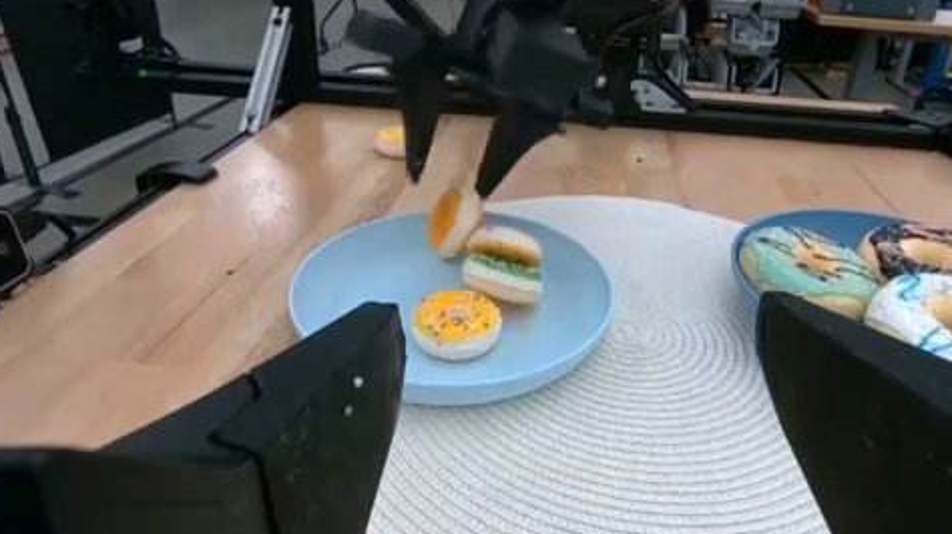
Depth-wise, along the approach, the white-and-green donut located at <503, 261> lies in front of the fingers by 24.8 centimeters.
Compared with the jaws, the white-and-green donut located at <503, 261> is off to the left.
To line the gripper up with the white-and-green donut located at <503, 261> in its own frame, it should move 2.1 centimeters left and 10.8 centimeters down.
